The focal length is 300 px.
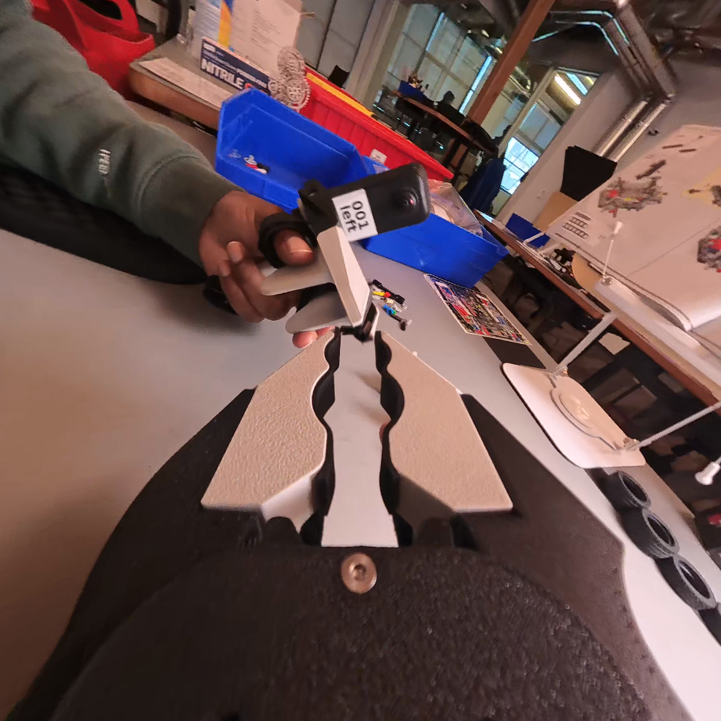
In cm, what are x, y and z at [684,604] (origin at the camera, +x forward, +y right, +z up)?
(28.2, 30.3, -22.7)

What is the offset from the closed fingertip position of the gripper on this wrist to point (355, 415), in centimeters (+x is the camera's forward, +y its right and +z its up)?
(10.5, -0.5, -6.1)

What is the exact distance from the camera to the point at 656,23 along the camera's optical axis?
3.073 m

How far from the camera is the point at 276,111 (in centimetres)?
57.4

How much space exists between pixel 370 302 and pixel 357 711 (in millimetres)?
151

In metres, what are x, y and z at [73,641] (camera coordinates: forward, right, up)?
(0.045, -0.043, -0.042)

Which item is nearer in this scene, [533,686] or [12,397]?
[533,686]

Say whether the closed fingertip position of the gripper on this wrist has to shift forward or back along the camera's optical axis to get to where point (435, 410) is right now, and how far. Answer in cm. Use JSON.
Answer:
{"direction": "back", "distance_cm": 6.5}

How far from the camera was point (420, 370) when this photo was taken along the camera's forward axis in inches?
4.13

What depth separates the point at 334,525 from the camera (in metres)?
0.187

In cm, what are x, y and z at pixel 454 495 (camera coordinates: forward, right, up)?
(6.5, 2.0, -2.9)

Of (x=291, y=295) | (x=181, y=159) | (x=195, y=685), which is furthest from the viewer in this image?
(x=181, y=159)

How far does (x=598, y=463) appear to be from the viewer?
0.383 meters

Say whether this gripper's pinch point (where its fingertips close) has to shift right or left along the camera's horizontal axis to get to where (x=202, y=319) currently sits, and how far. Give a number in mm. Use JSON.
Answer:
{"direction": "left", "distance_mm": 132}

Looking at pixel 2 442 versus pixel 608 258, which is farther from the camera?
pixel 608 258

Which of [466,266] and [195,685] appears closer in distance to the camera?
[195,685]

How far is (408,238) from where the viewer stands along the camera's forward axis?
1.738 ft

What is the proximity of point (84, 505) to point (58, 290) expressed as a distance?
15.8 centimetres

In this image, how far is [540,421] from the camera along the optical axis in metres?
0.390

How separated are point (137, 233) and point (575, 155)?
7.098 feet

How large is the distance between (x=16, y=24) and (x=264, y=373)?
0.304m

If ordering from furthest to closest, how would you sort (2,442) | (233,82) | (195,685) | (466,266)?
(233,82)
(466,266)
(2,442)
(195,685)

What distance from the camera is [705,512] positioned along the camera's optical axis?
40.2 centimetres

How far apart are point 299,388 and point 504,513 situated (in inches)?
2.50

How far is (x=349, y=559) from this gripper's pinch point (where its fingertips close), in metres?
0.112

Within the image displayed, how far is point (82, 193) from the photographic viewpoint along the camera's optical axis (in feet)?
0.832

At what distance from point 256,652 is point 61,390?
20.1 centimetres
